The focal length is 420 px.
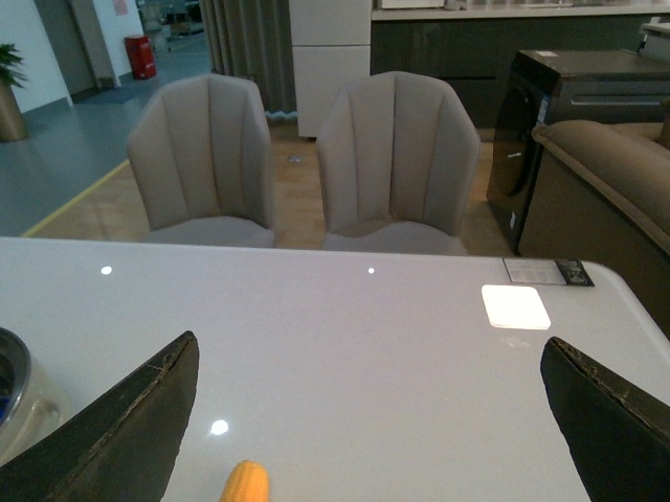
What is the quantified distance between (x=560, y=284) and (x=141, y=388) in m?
0.747

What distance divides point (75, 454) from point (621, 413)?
0.093m

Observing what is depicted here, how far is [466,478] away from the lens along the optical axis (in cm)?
43.0

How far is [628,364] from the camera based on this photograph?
558 mm

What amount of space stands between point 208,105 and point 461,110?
2.244 feet

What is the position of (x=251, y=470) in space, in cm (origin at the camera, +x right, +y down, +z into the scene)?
(-7.8, 20.1, 38.8)

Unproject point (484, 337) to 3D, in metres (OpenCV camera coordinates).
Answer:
(0.215, 0.118, 0.601)

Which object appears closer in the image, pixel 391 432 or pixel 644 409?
pixel 644 409

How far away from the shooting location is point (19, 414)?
339mm

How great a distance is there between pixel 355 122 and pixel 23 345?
3.034 ft

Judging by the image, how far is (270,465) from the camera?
435 mm

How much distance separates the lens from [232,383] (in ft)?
1.759

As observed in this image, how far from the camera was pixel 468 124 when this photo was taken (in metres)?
1.070

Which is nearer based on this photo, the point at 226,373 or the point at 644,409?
the point at 644,409

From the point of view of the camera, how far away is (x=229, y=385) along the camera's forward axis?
20.97 inches

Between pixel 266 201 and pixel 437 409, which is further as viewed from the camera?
pixel 266 201

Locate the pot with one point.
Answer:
[13, 388]

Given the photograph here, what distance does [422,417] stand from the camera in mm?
491
